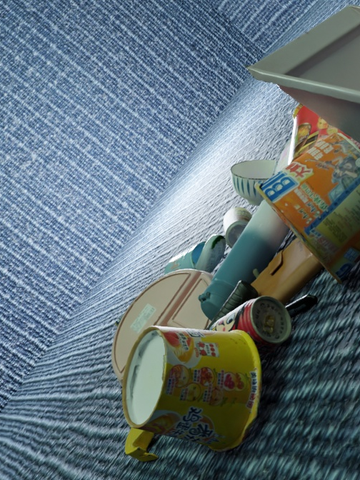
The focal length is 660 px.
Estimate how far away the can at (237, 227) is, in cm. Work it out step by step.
Edges: (247, 209), (226, 244)
Actual size across the view ~ 7.6 cm
Size in the image = sqrt((247 - 226)**2 + (244 - 209)**2) = 41 px
Distance = focal length * actual size / size in the image = 660 * 7.6 / 41 = 122.3 cm
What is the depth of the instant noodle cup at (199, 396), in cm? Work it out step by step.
Edges: (121, 388), (261, 388)
Actual size across the view ~ 15.3 cm
Size in the image = 261 - 121 = 140 px
Distance = focal length * actual size / size in the image = 660 * 15.3 / 140 = 72.1 cm
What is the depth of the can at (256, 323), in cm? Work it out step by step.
Edges: (209, 328), (291, 320)
Actual size across the view ~ 10.0 cm
Size in the image = sqrt((291 - 209)**2 + (328 - 320)**2) = 82 px
Distance = focal length * actual size / size in the image = 660 * 10.0 / 82 = 80.5 cm
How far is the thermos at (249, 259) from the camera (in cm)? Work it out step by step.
Edges: (277, 214), (209, 318)
Actual size across the view ~ 19.0 cm
Size in the image = sqrt((277 - 209)**2 + (318 - 214)**2) = 124 px
Distance = focal length * actual size / size in the image = 660 * 19.0 / 124 = 101.1 cm
